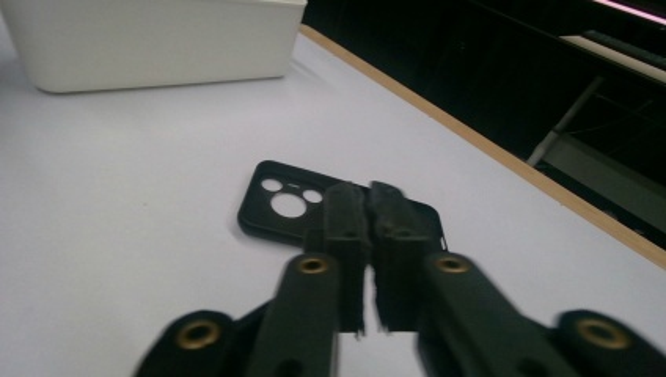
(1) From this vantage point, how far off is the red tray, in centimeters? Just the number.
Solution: Not in view
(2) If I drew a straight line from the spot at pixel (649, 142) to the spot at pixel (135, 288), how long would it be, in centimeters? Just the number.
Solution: 200.5
